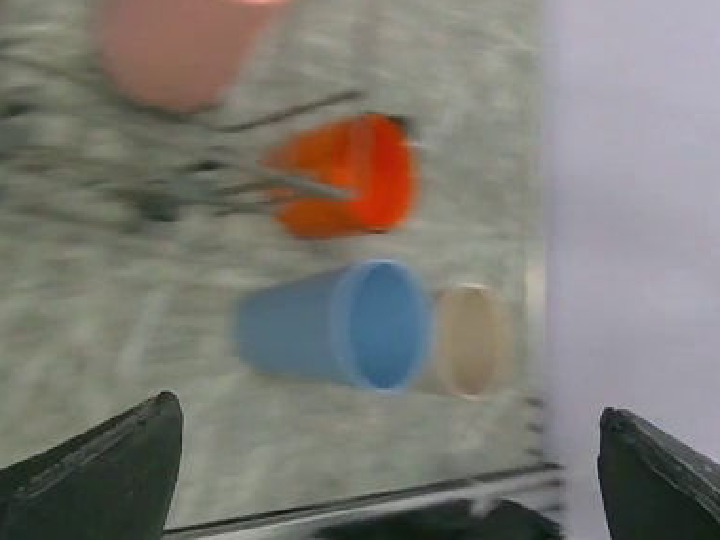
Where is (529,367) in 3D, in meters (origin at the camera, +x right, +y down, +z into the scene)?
(0.195, 0.113, 0.842)

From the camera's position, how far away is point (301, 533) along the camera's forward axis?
1.909ft

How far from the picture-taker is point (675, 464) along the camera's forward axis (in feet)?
0.342

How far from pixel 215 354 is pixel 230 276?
0.058 meters

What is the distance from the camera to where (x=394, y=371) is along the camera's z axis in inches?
19.72

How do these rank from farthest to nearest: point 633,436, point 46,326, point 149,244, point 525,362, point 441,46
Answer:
point 525,362
point 441,46
point 149,244
point 46,326
point 633,436

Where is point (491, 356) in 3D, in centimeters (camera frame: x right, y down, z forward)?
(10.4, 6.8, 58.0)

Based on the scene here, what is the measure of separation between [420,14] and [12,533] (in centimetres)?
71.1

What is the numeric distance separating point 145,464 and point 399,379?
1.206 ft

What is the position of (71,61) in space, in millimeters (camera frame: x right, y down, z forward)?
(-177, -127, 483)

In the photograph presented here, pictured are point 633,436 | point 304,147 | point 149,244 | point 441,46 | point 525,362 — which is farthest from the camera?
point 525,362

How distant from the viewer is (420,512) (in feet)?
2.163

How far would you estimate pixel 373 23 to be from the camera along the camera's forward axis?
688 millimetres

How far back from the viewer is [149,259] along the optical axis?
510 mm

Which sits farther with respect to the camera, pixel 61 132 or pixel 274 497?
pixel 274 497

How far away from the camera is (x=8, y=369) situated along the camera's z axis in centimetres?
44.0

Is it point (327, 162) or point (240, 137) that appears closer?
point (327, 162)

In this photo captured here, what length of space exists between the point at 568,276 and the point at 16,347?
2.112ft

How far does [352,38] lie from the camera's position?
2.185 feet

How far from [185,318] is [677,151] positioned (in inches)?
22.87

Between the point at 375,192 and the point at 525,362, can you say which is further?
the point at 525,362

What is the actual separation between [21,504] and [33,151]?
0.410 m

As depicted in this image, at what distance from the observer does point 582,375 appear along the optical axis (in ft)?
2.855
